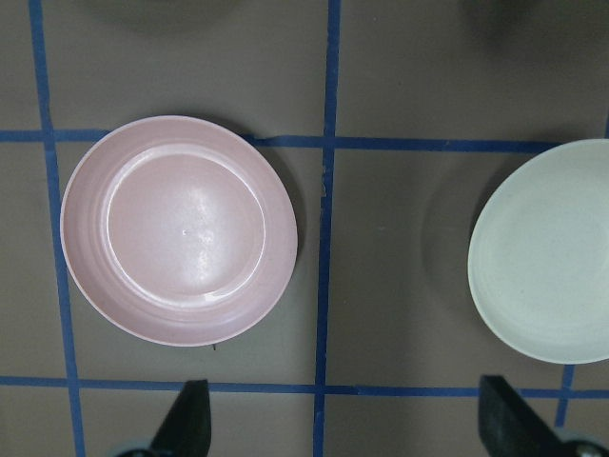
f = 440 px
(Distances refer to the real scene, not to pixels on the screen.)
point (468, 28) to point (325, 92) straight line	13 cm
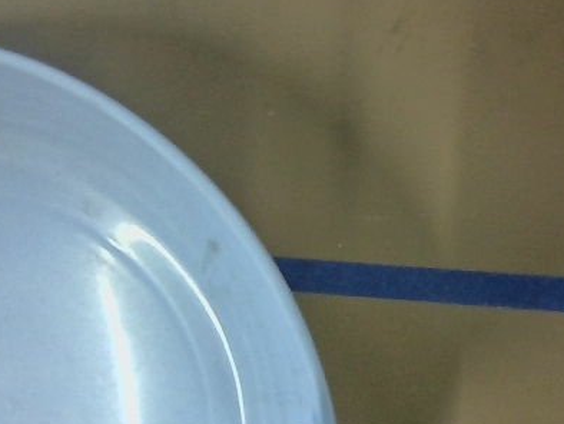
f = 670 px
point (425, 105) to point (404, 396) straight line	8 cm
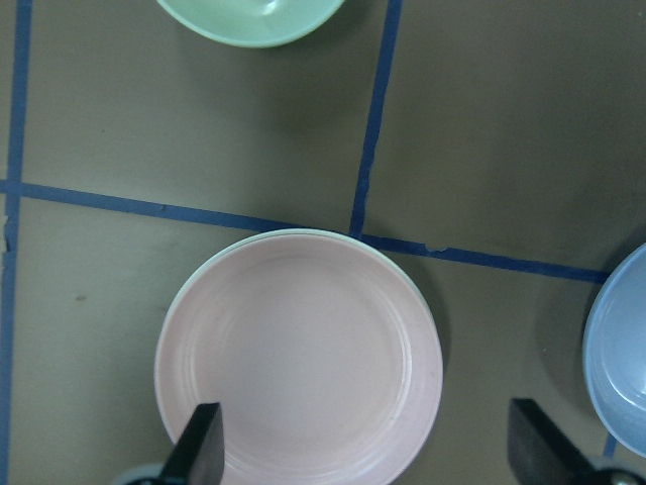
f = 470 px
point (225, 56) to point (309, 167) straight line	10 cm
